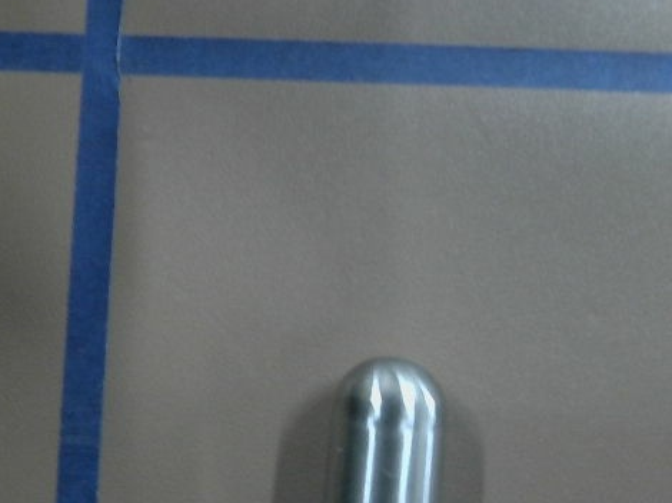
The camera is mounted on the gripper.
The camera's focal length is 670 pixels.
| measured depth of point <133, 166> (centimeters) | 15.9 |
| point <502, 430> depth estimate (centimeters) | 15.5 |
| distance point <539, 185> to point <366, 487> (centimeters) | 8.1 |
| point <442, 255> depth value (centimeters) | 15.9 |
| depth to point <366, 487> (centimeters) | 14.2 |
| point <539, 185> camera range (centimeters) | 16.1 |
